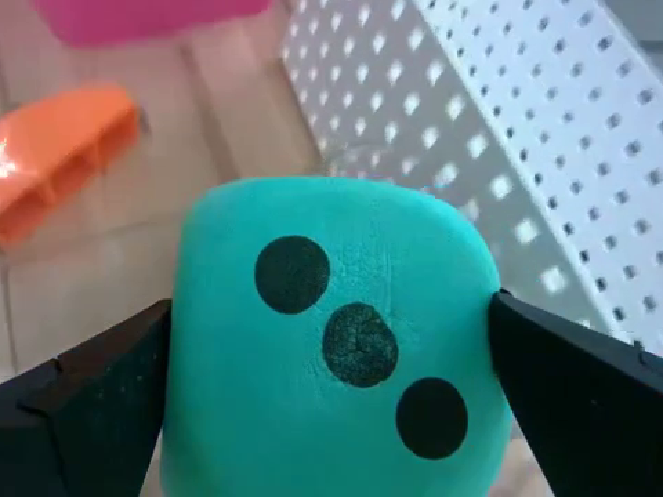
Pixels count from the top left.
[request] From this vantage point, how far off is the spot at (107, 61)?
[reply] 0.276 metres
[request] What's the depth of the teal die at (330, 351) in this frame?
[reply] 0.092 metres
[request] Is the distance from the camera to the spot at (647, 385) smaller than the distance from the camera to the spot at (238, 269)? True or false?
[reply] true
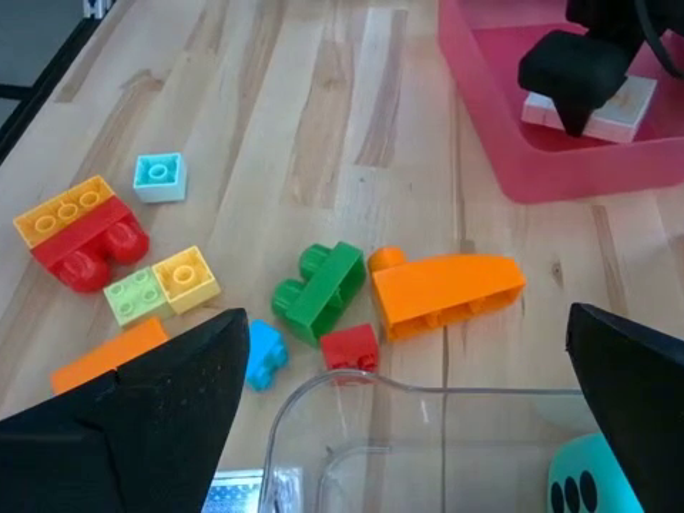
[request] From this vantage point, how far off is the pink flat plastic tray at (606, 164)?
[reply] 0.324 metres
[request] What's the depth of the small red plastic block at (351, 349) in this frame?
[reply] 0.274 metres
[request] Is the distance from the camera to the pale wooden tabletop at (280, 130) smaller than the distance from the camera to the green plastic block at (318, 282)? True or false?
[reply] false
